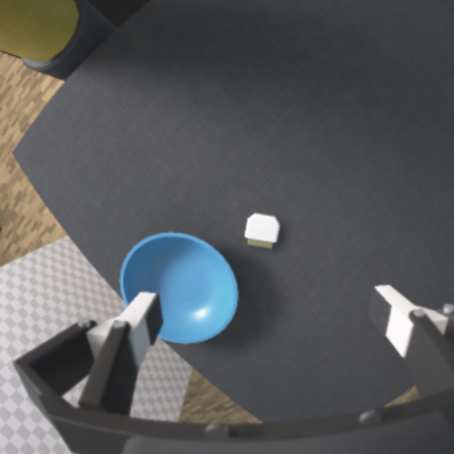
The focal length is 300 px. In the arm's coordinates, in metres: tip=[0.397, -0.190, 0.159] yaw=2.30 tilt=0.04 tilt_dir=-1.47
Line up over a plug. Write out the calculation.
Plug: pixel (261, 231)
Where the gripper would land: (261, 235)
Offset right in the picture ≈ 0.000 m
Offset up in the picture ≈ 0.005 m
Picture right, in the arm's axes = (cos(yaw), sin(yaw)) = (cos(2.30), sin(2.30)) = (-0.666, 0.746)
Picture up, in the arm's axes = (-sin(yaw), cos(yaw)) = (-0.746, -0.666)
Move = offset right × picture right + offset up × picture up = 0.000 × (-0.666, 0.746) + 0.005 × (-0.746, -0.666) = (-0.004, -0.003) m
New position = tip + move = (0.397, -0.190) + (-0.004, -0.003) = (0.393, -0.193) m
Distance to move = √((-0.004)² + (-0.003)²) = 0.005 m
Lined up to begin with (within 0.02 m)? 0.005 < 0.02, so yes
